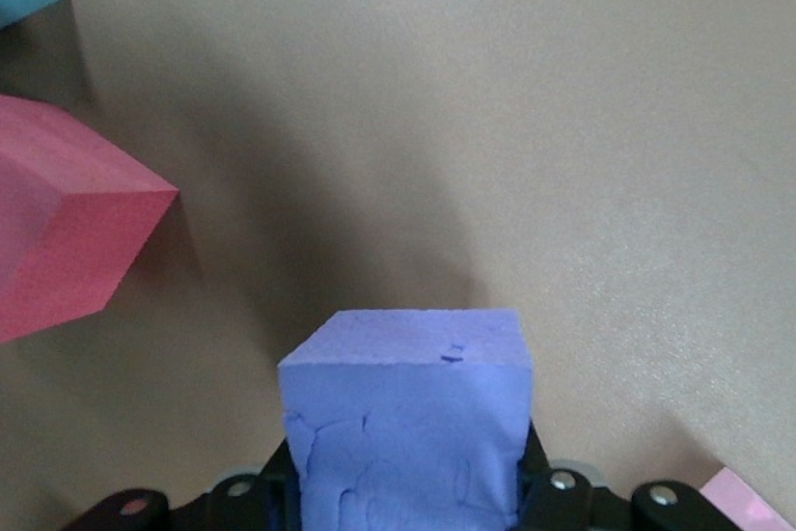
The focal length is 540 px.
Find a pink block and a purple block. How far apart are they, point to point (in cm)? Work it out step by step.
Pink block: pixel (81, 205), depth ≈ 16.2 cm
Purple block: pixel (407, 401), depth ≈ 11.9 cm
Difference in the image plane ≈ 11.1 cm
Depth difference = 16.2 − 11.9 = 4.3 cm
Total distance = √(difference in the image plane² + depth difference²) = √(11.1² + 4.3²) = 11.9 cm
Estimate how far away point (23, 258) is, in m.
0.15
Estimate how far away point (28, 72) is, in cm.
21.1
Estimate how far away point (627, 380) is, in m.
0.21
